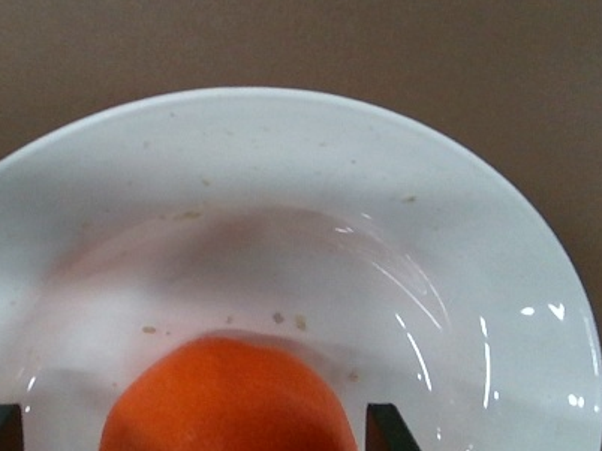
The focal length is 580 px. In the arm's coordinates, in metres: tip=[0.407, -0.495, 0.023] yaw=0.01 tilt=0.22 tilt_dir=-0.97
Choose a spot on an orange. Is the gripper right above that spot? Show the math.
Orange: at (229, 448)
Where the gripper would land: (196, 416)
Offset right in the image ≈ 0.006 m
Offset up in the image ≈ 0.007 m (as if seen from straight overhead; perspective puts the point's pixel below the landing spot)
Image right, in the arm's axes = (cos(yaw), sin(yaw)) = (cos(0.01), sin(0.01)) = (1.000, 0.010)
Image up, in the arm's axes = (-sin(yaw), cos(yaw)) = (-0.010, 1.000)
Move = offset right × image right + offset up × image up = 0.006 × (1.000, 0.010) + 0.007 × (-0.010, 1.000) = (0.006, 0.007) m
Goal = tip + move = (0.407, -0.495) + (0.006, 0.007) = (0.413, -0.488) m
Distance to move = √(0.006² + 0.007²) = 0.009 m
Lined up (within 0.02 m)? 0.009 < 0.02, so yes
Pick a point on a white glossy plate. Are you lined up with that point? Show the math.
White glossy plate: at (315, 224)
Where the gripper would land: (196, 416)
Offset right in the image ≈ 0.038 m
Offset up in the image ≈ 0.049 m
Image right, in the arm's axes = (cos(yaw), sin(yaw)) = (cos(0.01), sin(0.01)) = (1.000, 0.010)
Image up, in the arm's axes = (-sin(yaw), cos(yaw)) = (-0.010, 1.000)
Move = offset right × image right + offset up × image up = 0.038 × (1.000, 0.010) + 0.049 × (-0.010, 1.000) = (0.038, 0.049) m
Goal = tip + move = (0.407, -0.495) + (0.038, 0.049) = (0.445, -0.446) m
Distance to move = √(0.038² + 0.049²) = 0.062 m
Lined up (within 0.02 m)? 0.062 ≥ 0.02, so no
